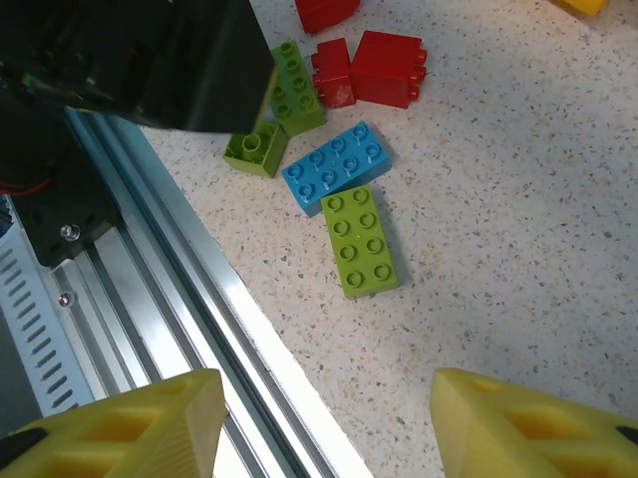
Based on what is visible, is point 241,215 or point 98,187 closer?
point 241,215

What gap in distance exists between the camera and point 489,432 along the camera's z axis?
0.206 feet

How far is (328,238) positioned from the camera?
256 mm

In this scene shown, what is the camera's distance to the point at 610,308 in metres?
0.209

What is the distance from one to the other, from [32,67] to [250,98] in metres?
0.081

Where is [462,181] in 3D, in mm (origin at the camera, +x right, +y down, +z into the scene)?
(89, -39, 246)

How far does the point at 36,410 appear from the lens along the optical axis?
0.271 m

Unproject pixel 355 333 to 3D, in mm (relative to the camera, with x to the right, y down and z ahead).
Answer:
(21, 55, 237)

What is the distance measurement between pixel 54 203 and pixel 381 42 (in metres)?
0.273

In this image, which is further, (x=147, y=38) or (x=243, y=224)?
(x=243, y=224)

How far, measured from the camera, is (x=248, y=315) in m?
0.256

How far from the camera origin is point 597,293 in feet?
0.698

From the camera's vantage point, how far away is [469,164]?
0.811 feet

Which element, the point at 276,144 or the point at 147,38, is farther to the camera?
the point at 276,144

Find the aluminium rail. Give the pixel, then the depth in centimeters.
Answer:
[199, 299], 26.8 centimeters

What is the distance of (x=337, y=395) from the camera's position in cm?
23.0

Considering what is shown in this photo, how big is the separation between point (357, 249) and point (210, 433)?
15.7cm

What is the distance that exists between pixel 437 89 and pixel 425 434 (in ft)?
0.718
